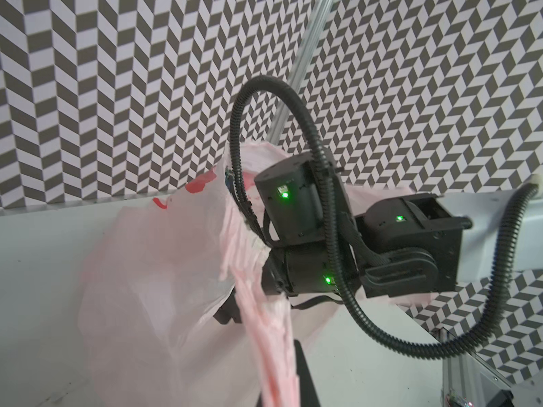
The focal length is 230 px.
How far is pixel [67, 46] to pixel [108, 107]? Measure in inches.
3

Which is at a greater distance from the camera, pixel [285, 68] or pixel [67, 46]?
pixel [285, 68]

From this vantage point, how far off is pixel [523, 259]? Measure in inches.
6

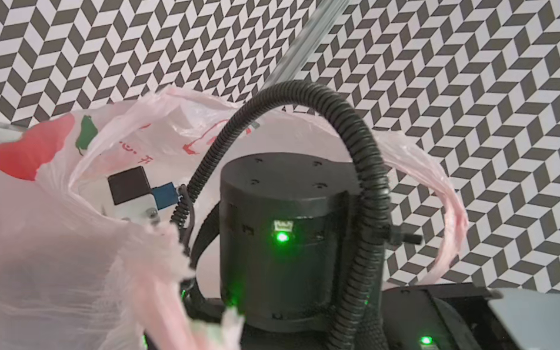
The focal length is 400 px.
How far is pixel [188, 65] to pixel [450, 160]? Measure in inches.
18

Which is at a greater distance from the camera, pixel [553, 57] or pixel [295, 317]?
pixel [553, 57]

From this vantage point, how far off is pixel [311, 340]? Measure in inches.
7

